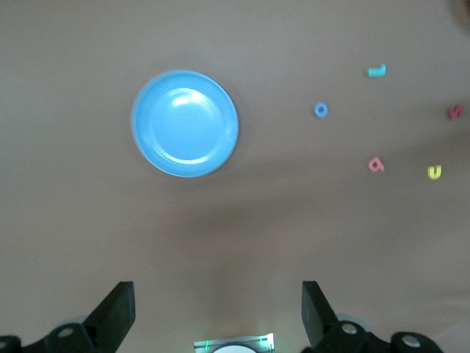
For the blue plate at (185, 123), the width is 0.202 m.
